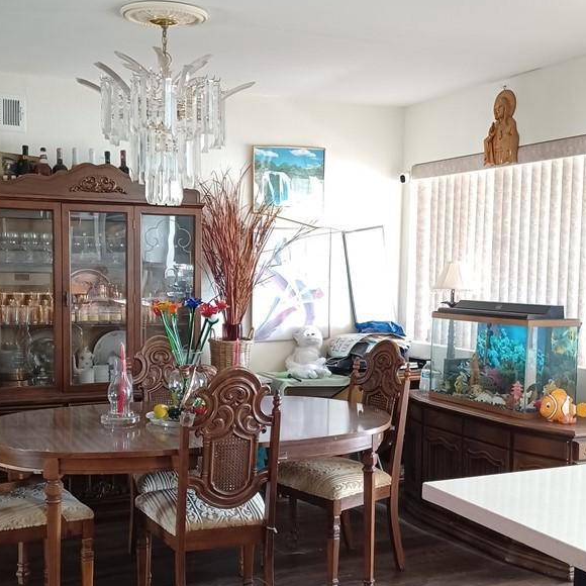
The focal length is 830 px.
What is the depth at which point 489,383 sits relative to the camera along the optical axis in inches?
172

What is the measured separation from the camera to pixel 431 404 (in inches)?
180

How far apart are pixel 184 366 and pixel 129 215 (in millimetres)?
1335

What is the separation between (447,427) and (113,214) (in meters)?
2.15

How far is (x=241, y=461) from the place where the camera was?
2978 mm

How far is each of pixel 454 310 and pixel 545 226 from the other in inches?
25.9

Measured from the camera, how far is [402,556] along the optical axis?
12.4 ft

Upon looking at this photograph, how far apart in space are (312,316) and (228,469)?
2549mm

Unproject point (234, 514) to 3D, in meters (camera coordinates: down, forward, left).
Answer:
(0.82, 3.02, 0.22)

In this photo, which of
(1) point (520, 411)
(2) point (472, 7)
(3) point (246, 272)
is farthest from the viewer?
(3) point (246, 272)

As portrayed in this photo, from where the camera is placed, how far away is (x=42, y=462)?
113 inches

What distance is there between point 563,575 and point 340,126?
3.13 meters

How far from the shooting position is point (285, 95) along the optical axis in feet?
17.2

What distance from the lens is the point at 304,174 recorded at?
212 inches

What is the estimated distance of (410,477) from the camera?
4.80m

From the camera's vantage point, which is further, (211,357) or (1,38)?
(211,357)

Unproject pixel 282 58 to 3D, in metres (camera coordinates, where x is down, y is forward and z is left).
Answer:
(-1.20, 4.30, 0.06)

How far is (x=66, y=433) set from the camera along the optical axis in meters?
3.19

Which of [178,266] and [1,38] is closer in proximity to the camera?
[1,38]

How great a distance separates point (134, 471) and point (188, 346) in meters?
1.57

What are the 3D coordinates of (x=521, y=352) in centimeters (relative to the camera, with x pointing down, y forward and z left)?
(30, 413, -113)

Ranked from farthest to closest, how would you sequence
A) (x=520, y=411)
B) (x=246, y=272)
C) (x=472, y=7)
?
(x=246, y=272) > (x=520, y=411) > (x=472, y=7)

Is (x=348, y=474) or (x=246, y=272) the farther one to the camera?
(x=246, y=272)
